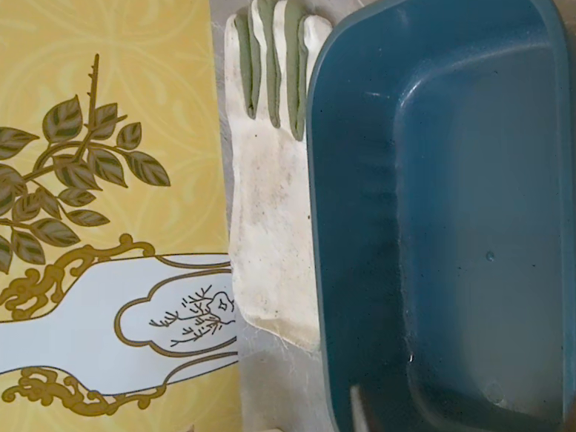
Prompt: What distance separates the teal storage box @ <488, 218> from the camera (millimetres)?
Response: 271 mm

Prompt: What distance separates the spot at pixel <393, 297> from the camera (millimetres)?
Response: 323 mm

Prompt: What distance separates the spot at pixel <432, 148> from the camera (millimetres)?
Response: 304 mm

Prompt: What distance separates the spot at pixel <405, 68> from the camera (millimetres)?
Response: 299 mm

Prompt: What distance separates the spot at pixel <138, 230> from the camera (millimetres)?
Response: 565 mm

